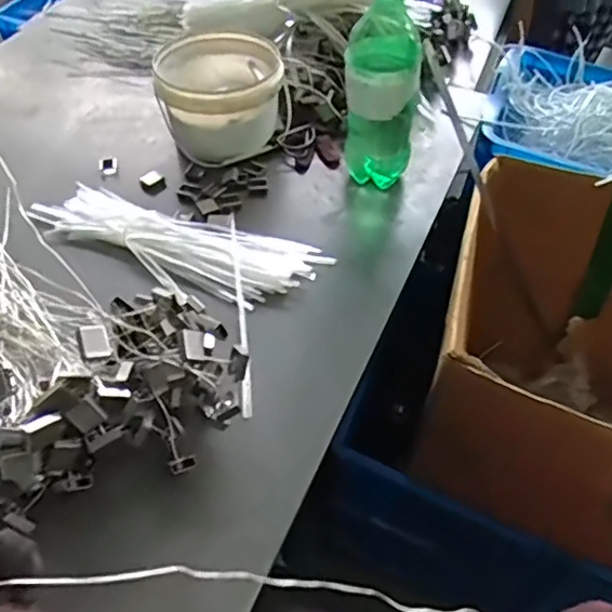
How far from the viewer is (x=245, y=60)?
117.4 centimetres

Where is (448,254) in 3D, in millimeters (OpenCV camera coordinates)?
(309, -112, 1395)

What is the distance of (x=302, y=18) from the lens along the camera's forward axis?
1299 millimetres

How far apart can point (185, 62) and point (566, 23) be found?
1.671m

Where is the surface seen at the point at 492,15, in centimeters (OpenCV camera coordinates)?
(63.9, -99.5, 216.4)

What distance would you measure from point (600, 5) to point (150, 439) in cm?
237.8

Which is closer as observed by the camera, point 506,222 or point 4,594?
point 4,594

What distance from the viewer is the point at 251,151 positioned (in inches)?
43.46

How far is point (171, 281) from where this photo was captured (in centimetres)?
91.0

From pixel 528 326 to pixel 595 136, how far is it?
394 mm

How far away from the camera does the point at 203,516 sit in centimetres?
66.5

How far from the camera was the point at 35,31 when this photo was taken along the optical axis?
153.3 cm

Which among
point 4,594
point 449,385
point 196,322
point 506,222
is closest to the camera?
point 4,594

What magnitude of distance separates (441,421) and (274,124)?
611 mm

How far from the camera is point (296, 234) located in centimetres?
101.1

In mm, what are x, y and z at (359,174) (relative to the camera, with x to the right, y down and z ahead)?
(90, -221, 1081)

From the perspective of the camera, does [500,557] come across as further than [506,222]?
No

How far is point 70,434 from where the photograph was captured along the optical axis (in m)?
0.646

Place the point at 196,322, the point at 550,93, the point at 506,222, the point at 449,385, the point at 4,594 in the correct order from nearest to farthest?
the point at 4,594 → the point at 196,322 → the point at 449,385 → the point at 506,222 → the point at 550,93

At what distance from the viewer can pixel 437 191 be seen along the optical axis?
110.1 centimetres

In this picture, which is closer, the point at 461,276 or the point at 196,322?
the point at 196,322

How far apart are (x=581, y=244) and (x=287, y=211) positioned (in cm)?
52.4

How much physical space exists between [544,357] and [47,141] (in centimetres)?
106.3
